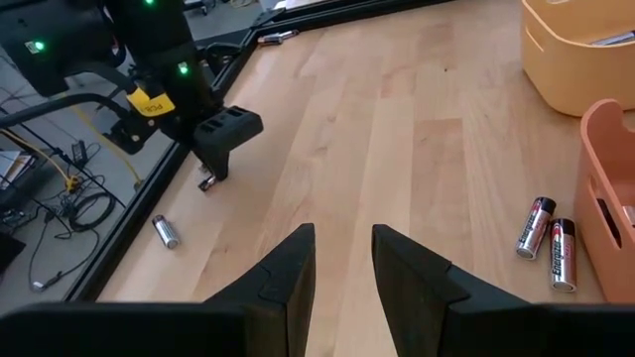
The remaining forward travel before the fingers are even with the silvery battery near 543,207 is 117 millimeters.
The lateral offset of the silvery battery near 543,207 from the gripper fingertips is 153 millimeters to the right.
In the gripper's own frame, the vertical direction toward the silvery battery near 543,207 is down.
